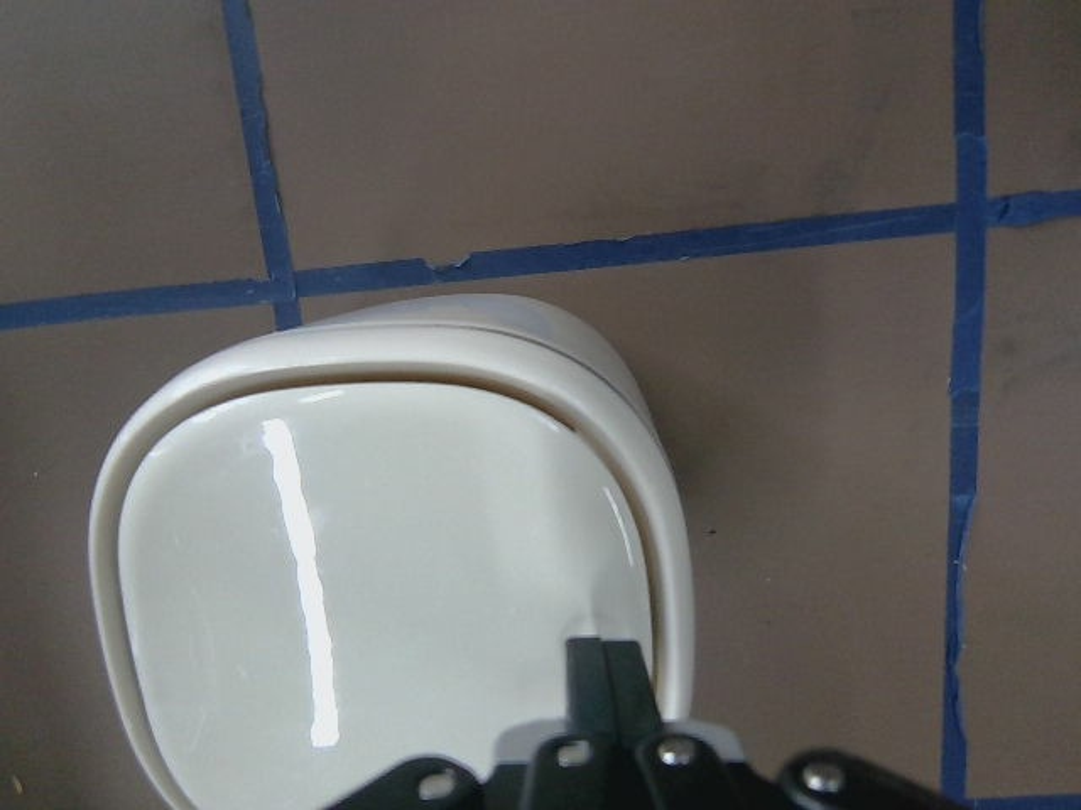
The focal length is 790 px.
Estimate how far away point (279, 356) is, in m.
0.15
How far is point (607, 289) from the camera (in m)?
0.28
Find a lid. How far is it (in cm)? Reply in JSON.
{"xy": [362, 564], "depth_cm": 15.6}
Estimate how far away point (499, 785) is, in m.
0.11
